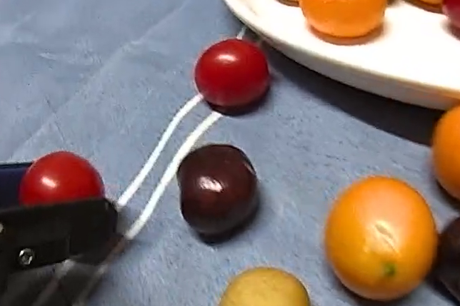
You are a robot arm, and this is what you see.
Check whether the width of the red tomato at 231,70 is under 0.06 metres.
yep

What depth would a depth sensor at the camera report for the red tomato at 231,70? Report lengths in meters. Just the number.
0.179

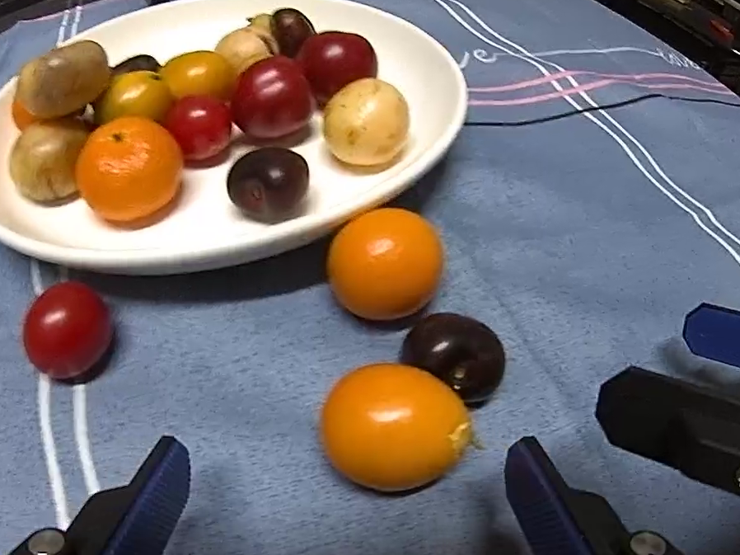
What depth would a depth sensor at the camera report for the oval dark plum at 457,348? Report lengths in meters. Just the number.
0.143

